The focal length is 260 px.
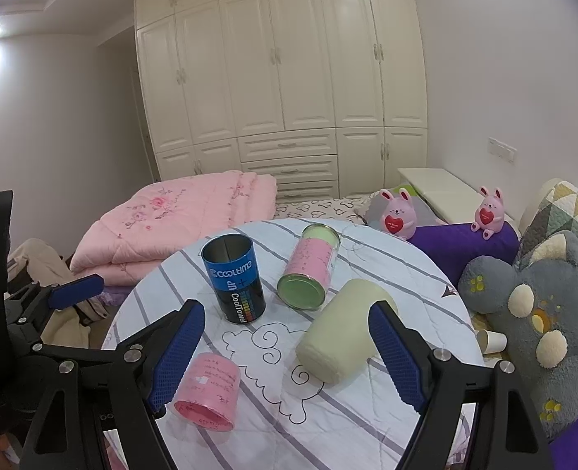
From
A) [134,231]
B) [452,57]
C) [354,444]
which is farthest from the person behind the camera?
[452,57]

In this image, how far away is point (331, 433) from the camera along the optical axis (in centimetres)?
18.5

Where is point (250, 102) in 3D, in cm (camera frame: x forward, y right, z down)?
(176.3, -29.1, -102.0)

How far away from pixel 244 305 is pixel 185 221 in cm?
83.3

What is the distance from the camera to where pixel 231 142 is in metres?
1.94

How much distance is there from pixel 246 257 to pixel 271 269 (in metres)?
0.14

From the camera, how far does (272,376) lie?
0.828ft

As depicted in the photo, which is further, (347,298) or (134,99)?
(134,99)

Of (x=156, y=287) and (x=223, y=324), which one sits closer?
(x=223, y=324)

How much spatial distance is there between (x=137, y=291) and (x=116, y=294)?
2.633ft

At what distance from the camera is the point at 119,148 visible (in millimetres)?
2554

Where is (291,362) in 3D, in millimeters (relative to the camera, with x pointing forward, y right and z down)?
(268, 3, 146)

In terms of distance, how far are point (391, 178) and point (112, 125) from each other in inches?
124.48

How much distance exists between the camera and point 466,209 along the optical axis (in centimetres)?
102.1

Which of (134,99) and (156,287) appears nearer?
(156,287)

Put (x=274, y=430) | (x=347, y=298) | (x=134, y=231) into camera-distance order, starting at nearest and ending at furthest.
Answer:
1. (x=274, y=430)
2. (x=347, y=298)
3. (x=134, y=231)

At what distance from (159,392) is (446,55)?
76.99 inches

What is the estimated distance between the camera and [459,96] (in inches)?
45.69

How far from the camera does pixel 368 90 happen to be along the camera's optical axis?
1.65 metres

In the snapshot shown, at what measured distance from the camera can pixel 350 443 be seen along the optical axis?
172 mm

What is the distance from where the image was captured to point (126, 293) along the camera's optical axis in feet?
3.21

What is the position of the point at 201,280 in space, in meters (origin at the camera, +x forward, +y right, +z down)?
(0.417, -0.151, 0.078)

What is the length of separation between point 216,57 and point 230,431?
213.7cm
